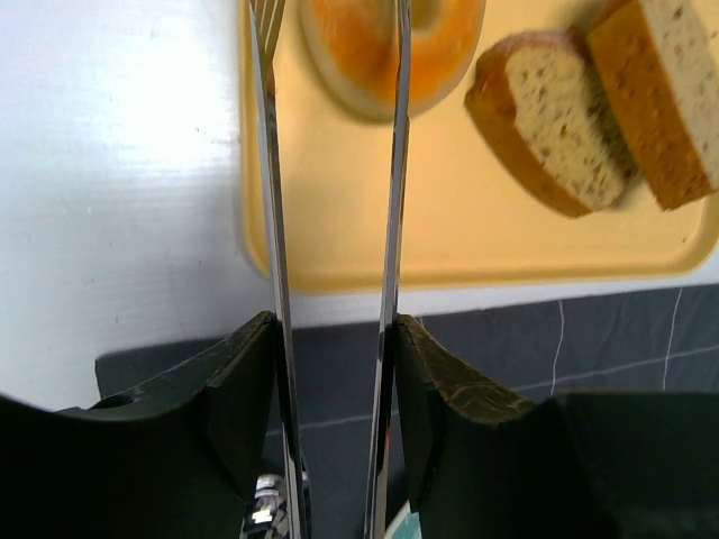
[request] If I'm looking through this camera, how far away is the spot at pixel (x=43, y=98), in cm?
[reply] around 18.4 cm
[request] How far is the spot at pixel (x=509, y=137) from me, looking through this camera, in cm?
[reply] around 22.6 cm
[request] Straight-line distance, the spot at pixel (x=317, y=423) to the spot at pixel (x=137, y=221), in cm?
[reply] around 14.2 cm
[request] depth of the spot at pixel (x=314, y=222)
Measure in cm.
[reply] around 22.3 cm
[request] Estimate the distance between the camera and the spot at pixel (x=25, y=55). Measure in cm.
[reply] around 17.9 cm
[request] The spot at pixel (x=137, y=221) or the spot at pixel (x=317, y=423): which one is nearer the camera?
[reply] the spot at pixel (x=137, y=221)
